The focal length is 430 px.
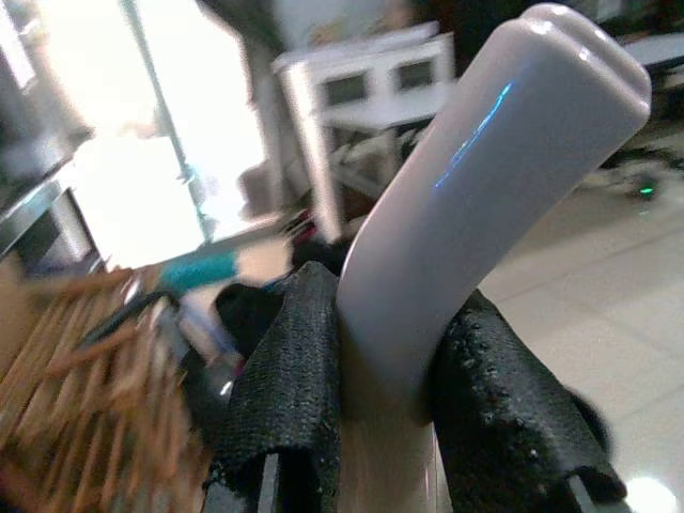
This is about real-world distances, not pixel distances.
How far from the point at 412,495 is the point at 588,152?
2.81 inches

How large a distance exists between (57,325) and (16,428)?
1.029ft

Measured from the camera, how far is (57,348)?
88.2 cm

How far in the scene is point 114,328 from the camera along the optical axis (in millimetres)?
857

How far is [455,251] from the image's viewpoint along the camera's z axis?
0.219ft

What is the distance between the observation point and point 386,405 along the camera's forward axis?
3.02 inches

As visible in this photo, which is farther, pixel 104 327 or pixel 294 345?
pixel 104 327

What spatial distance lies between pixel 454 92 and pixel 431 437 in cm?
6.2

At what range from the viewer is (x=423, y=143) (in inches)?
2.84

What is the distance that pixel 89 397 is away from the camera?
29.03 inches

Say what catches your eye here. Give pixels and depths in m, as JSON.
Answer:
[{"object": "dustpan handle", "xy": [481, 193], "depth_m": 0.065}]

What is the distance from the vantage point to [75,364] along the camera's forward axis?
0.78m

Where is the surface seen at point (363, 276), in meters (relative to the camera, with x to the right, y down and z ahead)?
(0.003, 0.004, 0.073)

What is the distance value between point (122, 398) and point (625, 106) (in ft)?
2.66

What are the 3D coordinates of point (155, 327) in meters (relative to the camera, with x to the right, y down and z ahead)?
(-0.401, 0.158, 0.919)

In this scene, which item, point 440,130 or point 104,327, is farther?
point 104,327

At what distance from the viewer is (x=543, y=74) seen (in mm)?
60
